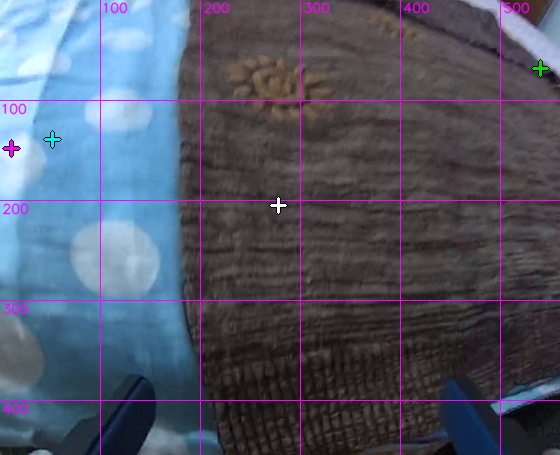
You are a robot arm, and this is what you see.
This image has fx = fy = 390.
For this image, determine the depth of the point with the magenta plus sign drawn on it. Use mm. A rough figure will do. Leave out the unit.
126
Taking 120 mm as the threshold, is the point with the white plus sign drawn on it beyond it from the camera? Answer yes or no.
Yes.
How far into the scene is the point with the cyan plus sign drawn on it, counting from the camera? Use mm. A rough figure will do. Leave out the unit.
137
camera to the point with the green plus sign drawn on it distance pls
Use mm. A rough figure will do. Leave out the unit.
359
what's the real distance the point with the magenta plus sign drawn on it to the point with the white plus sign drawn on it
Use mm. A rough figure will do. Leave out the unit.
115
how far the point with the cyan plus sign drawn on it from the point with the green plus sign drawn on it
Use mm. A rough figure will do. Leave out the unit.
490
